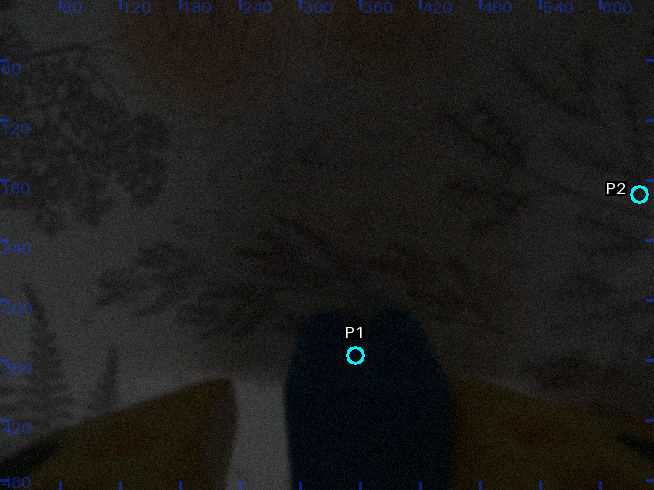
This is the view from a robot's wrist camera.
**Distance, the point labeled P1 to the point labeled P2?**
0.080 m

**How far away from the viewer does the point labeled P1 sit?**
0.089 m

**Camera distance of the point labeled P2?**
0.097 m

